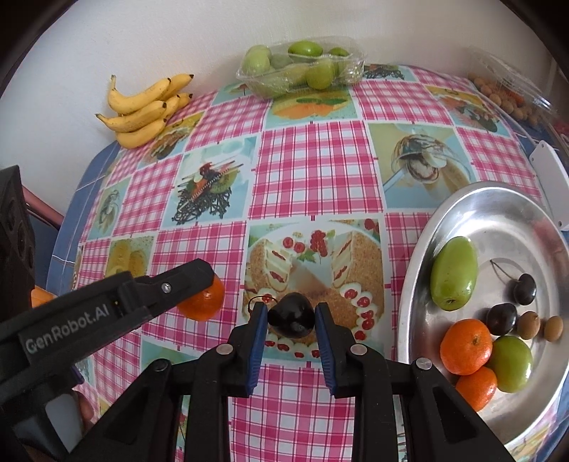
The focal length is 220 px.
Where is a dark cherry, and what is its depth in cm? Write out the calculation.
Pixel: (292, 315)
Endpoints: (278, 301), (308, 334)
Span in pixels = √((308 − 278)² + (334 − 301)²) = 45 px
Actual span ≈ 2.7 cm
Distance = focal length × actual span / span in pixels = 220 × 2.7 / 45 = 13.2 cm
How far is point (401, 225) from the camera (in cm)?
16.7
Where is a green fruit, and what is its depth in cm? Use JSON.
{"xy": [453, 273], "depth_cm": 11.4}
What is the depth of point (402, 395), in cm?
6.4
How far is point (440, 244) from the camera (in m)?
0.136
